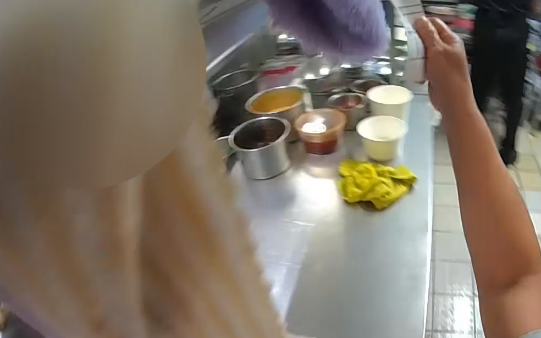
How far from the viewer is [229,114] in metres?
1.634

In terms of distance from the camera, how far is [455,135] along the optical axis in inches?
12.89

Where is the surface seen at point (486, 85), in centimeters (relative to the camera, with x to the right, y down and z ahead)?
(125.0, -54.9, 168.8)

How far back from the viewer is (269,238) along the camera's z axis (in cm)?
83.1

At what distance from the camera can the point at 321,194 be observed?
89.9cm

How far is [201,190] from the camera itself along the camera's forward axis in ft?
0.330

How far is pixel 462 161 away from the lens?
32.5cm

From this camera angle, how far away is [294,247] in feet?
2.569

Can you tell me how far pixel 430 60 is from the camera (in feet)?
1.085

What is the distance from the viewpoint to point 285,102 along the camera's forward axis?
3.723 ft
